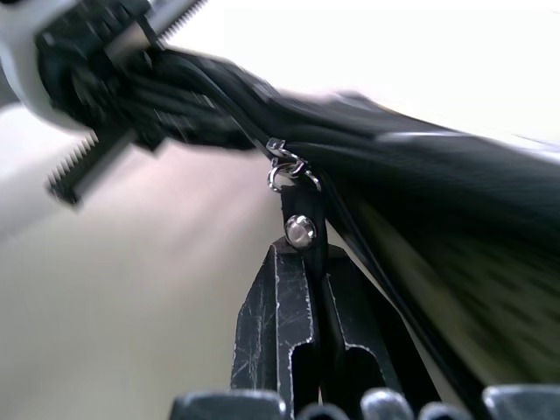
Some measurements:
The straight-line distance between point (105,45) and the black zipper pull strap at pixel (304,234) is 4.1 inches.
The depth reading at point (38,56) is 4.8 inches.
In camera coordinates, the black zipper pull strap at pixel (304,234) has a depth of 3.1 inches.
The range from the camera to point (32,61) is 4.9 inches.
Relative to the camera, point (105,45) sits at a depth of 4.8 inches.
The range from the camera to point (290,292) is 2.6 inches.
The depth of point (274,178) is 3.7 inches.
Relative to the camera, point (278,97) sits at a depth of 3.7 inches.
